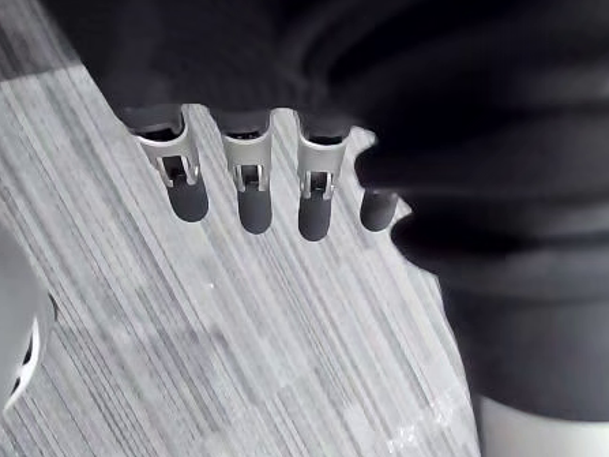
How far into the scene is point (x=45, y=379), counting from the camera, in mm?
Around 493 mm

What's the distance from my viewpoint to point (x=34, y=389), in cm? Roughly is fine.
Around 49 cm

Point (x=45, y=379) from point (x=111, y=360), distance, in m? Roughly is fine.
Around 0.08 m

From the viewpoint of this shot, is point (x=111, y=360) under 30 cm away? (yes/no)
No

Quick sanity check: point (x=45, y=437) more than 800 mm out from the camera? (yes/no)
No

